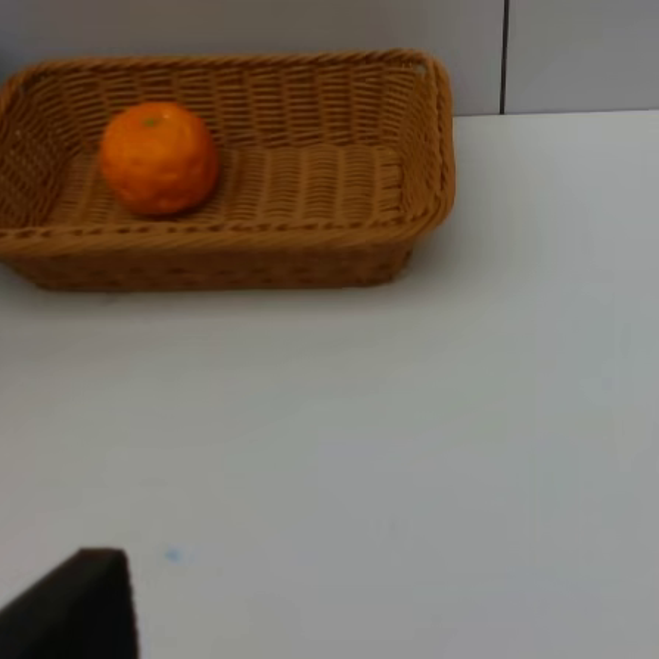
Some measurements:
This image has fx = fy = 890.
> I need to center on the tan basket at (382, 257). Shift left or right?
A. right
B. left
B
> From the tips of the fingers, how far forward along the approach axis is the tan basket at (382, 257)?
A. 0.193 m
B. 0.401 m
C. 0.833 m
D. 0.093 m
B
